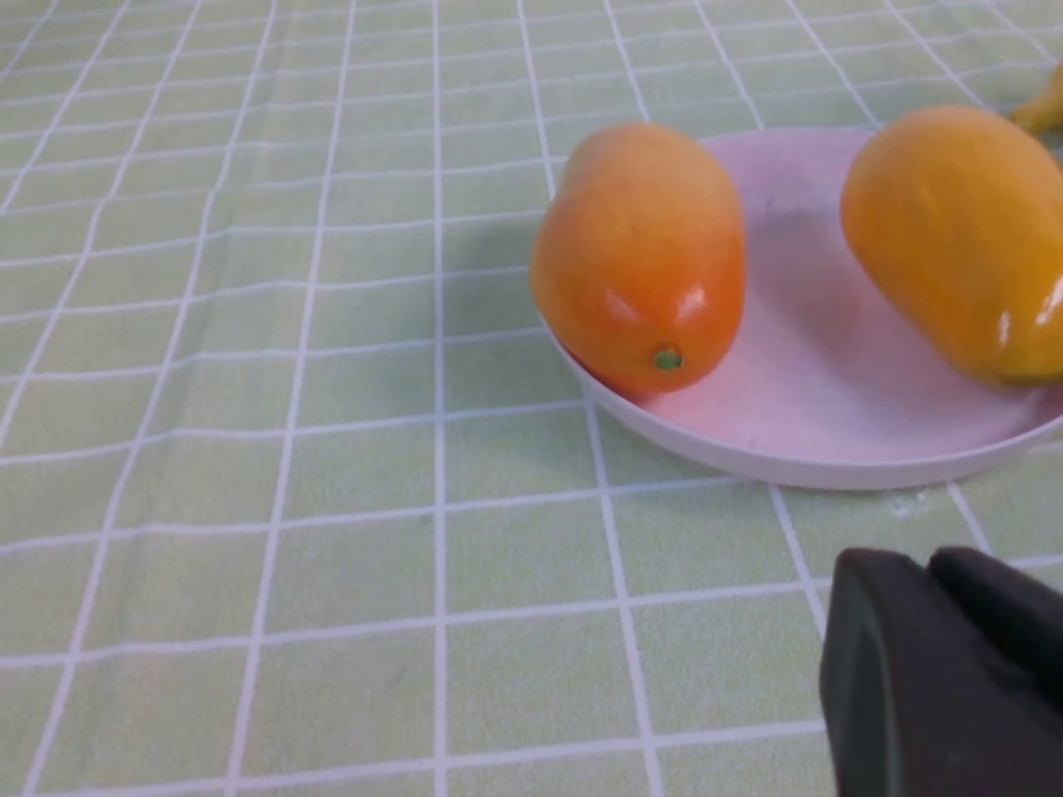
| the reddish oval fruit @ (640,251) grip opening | 66 mm |
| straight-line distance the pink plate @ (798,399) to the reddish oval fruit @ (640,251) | 73 mm |
